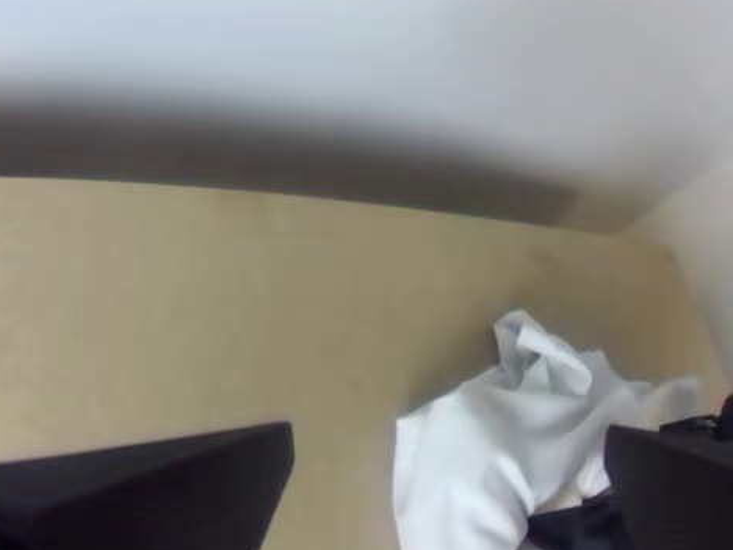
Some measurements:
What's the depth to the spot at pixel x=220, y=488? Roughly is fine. Looks like 79 mm.
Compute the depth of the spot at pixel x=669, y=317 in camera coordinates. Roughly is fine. 617 mm.
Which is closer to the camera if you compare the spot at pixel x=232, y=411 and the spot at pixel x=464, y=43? The spot at pixel x=232, y=411 is nearer the lens.
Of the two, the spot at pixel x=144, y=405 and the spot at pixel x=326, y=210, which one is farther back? The more distant is the spot at pixel x=326, y=210.
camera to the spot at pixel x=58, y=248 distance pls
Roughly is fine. Somewhere near 323 mm.
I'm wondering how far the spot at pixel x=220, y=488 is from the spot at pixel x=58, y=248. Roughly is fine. That's roughly 311 mm.
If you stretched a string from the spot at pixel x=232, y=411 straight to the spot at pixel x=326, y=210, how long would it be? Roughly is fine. Just about 187 mm.
